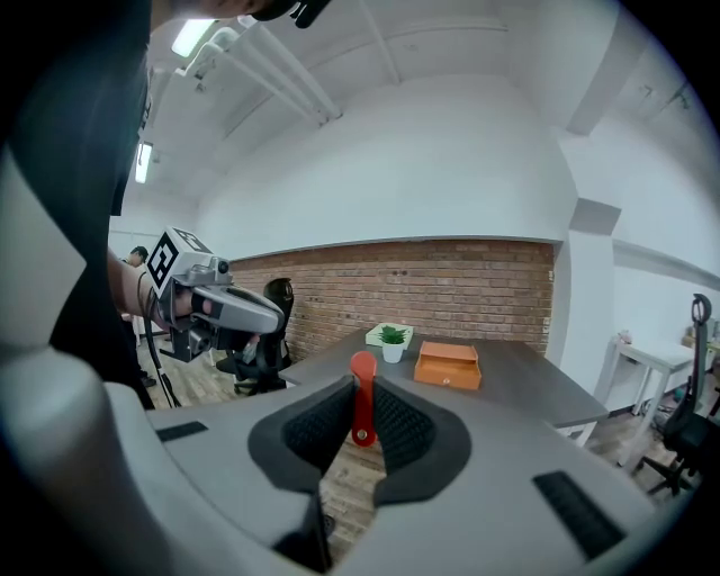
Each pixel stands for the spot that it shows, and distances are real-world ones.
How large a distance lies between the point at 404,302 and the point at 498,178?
110.4 centimetres

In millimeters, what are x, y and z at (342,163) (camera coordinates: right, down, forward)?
(-158, -1108, 1285)

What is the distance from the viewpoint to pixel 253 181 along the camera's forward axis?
6.007 ft

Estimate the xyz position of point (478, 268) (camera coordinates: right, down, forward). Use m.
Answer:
(0.815, -0.151, 1.033)

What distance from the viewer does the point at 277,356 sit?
1.299 metres

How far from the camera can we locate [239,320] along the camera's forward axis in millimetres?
158

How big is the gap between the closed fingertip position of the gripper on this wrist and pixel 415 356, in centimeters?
84.9

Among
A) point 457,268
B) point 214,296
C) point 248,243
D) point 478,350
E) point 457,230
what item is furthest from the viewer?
point 248,243

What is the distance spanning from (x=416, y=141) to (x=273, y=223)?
1551mm

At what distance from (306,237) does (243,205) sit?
54.90 inches

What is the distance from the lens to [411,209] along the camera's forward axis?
1076 millimetres

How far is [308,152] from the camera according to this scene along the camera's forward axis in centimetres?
144.3

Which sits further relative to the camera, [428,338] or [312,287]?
[312,287]

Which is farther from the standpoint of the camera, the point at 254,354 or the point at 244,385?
the point at 244,385

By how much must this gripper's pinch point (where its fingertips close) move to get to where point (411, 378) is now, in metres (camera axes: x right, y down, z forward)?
(0.213, 0.307, 0.526)

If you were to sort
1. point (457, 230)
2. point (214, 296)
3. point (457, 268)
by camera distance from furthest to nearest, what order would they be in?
1. point (457, 268)
2. point (457, 230)
3. point (214, 296)

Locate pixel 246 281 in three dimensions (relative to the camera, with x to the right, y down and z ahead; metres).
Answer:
(-1.555, -0.114, 2.075)

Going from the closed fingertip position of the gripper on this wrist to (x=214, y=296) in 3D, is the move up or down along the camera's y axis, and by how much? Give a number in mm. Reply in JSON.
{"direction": "up", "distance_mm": 46}

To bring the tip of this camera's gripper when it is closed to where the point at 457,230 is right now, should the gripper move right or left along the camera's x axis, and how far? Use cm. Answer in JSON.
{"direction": "right", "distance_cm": 62.2}

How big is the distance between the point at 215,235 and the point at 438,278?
3344mm

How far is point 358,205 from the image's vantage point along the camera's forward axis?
1234 millimetres

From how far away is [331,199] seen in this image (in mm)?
1332

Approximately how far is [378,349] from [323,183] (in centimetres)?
143.1

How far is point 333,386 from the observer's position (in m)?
0.098

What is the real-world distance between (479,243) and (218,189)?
158.66 inches

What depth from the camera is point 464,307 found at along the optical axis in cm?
108.0

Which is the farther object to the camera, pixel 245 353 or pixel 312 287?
pixel 312 287
